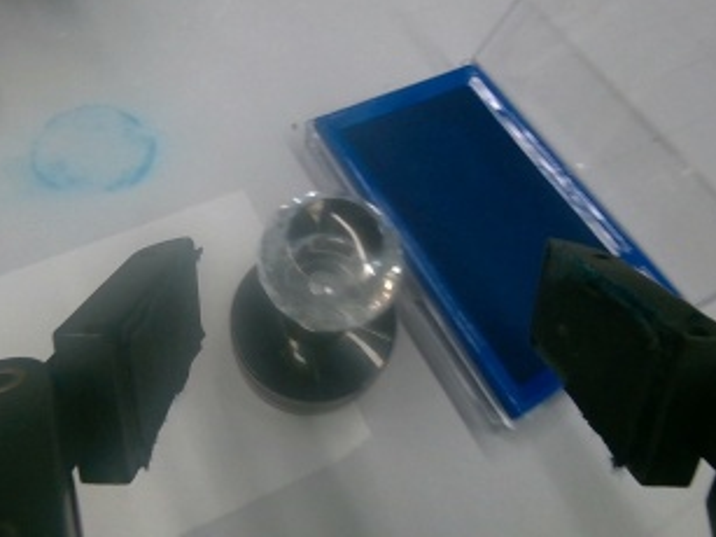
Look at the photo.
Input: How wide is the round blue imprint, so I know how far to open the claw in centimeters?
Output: approximately 5 centimetres
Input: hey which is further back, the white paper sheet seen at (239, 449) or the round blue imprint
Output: the round blue imprint
